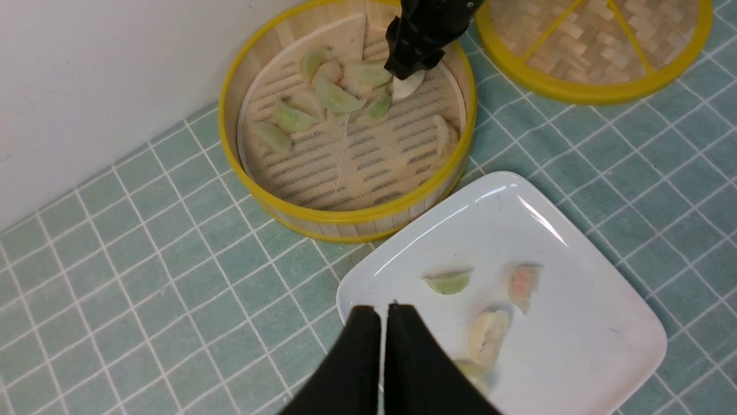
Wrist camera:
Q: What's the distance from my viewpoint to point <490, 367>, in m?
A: 0.475 m.
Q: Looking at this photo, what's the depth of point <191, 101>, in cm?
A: 58.7 cm.
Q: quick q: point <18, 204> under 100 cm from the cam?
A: Yep.
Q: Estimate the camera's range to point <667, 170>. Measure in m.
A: 0.533 m.
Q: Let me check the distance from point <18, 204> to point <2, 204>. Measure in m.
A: 0.015 m.
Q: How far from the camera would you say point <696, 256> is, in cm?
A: 49.9 cm.
